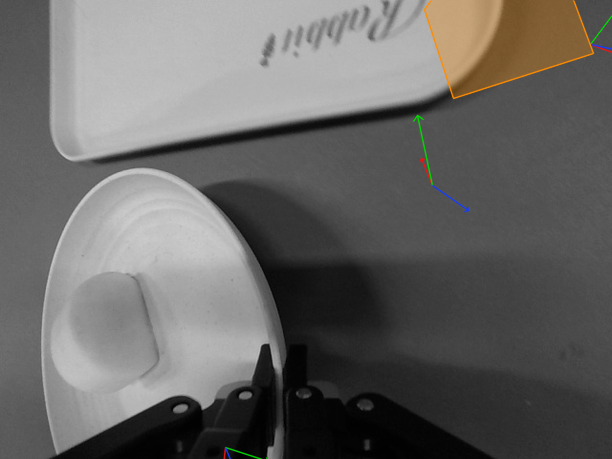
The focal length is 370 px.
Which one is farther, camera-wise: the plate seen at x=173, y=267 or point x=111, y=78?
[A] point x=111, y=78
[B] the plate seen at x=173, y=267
[A] point x=111, y=78
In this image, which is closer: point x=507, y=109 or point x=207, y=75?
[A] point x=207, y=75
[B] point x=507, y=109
[B] point x=507, y=109
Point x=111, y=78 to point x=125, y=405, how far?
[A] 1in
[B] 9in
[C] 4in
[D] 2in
[B] 9in
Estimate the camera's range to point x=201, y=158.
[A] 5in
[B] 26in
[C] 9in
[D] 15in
[C] 9in
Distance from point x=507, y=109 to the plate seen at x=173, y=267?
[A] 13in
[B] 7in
[B] 7in
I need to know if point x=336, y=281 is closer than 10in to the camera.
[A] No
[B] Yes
[B] Yes
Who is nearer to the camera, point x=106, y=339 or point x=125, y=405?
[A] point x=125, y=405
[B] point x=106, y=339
[B] point x=106, y=339
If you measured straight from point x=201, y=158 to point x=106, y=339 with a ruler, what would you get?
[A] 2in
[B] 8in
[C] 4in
[C] 4in
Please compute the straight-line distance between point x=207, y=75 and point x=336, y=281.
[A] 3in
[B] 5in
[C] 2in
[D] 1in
[B] 5in
